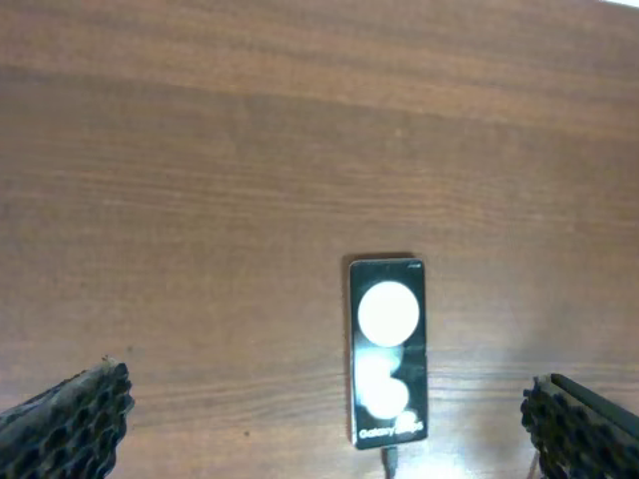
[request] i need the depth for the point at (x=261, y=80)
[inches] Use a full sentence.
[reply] Along the camera's viewing axis, the point at (x=261, y=80) is 14.6 inches out.
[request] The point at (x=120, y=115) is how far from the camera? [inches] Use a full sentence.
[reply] The distance between the lens and the point at (x=120, y=115) is 13.6 inches.
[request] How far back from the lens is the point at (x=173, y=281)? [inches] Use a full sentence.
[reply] The z-distance from the camera to the point at (x=173, y=281) is 13.8 inches.
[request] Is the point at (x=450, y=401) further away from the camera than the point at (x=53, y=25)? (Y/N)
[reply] Y
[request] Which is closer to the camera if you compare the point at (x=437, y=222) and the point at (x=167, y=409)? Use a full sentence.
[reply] Depth-wise, of the point at (x=437, y=222) and the point at (x=167, y=409), the nearer is the point at (x=167, y=409).
